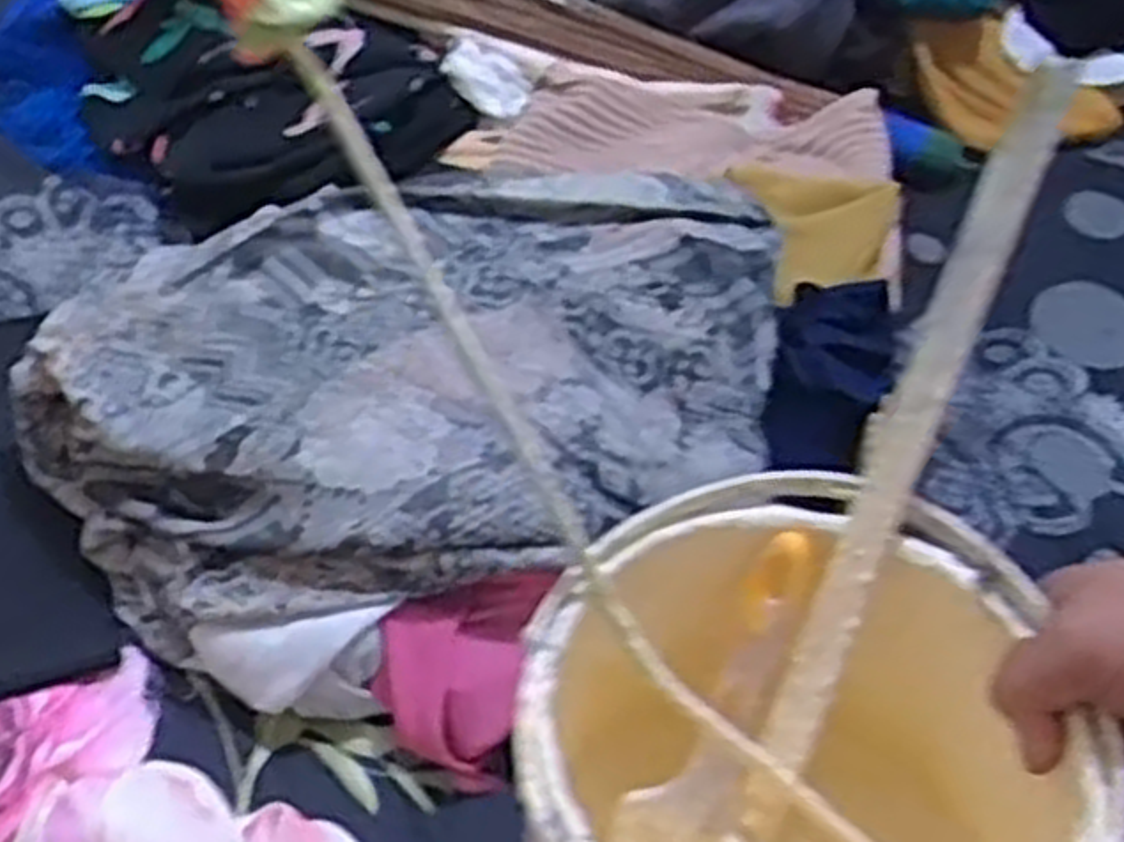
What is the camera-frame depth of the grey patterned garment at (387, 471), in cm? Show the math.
Edge pixels: (28, 476), (775, 268)
Actual size parallel to the image plane ≈ 40.2 cm
Size in pixels = √((775 − 28)² + (476 − 268)²) = 775 px
Focal length ≈ 1380 px
Distance from the camera = focal length × actual size ÷ size in pixels = 1380 × 40.2 ÷ 775 = 71.6 cm
